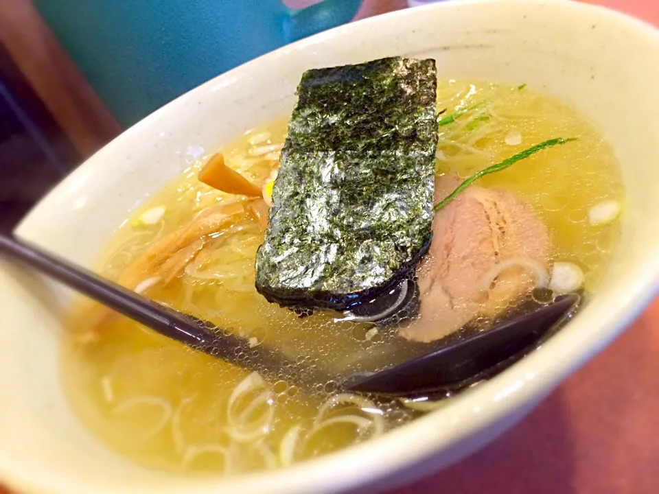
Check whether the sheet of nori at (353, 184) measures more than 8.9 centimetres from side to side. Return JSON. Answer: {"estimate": false}
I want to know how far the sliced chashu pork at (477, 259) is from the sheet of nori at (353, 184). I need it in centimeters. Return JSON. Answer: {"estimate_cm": 4.6}
